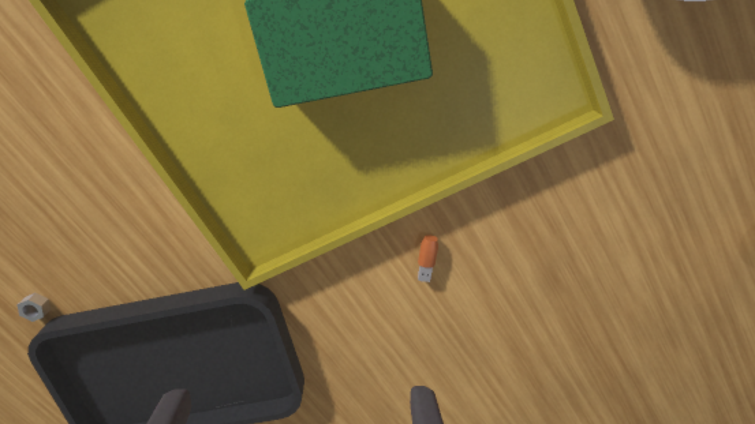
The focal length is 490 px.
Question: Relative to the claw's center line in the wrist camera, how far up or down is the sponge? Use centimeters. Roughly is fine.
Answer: Up by 5 centimeters.

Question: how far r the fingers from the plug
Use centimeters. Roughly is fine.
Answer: 23 centimeters.

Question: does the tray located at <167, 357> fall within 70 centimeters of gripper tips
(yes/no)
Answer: Yes.

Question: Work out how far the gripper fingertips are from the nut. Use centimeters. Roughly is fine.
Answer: 33 centimeters.

